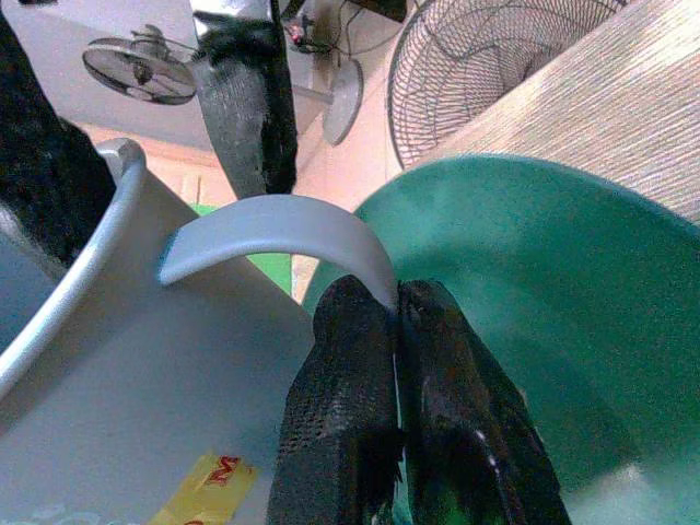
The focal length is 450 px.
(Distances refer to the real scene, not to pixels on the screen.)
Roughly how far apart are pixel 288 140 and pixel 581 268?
8.2 cm

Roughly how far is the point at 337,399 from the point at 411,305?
0.024 m

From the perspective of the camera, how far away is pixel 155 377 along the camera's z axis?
0.244 ft

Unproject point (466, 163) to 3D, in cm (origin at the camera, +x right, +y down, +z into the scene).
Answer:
(3.7, -3.3, 14.4)

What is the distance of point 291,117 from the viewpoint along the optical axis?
100mm

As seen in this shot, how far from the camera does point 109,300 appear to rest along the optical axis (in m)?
0.066

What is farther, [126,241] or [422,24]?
[422,24]

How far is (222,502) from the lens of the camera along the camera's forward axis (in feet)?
0.290

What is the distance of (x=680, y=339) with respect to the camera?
0.318ft

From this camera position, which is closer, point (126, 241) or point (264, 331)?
point (126, 241)

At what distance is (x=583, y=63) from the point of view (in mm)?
127

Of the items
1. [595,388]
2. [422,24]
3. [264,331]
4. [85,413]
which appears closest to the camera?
[85,413]

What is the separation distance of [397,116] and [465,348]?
0.566 m

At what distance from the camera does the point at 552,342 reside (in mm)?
124

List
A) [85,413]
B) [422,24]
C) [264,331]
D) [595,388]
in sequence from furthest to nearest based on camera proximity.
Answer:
[422,24] > [595,388] > [264,331] > [85,413]

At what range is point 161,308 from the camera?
7.3 cm

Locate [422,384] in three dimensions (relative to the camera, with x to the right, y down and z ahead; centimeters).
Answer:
(1.0, 1.7, 6.4)

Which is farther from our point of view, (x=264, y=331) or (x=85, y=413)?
(x=264, y=331)

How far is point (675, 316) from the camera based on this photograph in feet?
0.320

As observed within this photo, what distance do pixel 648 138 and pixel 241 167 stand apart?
0.100 meters

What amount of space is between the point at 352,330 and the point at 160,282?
0.106 feet

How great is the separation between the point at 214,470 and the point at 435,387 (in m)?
0.052

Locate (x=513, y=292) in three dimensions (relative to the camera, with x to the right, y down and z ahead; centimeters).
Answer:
(4.9, 0.9, 13.6)
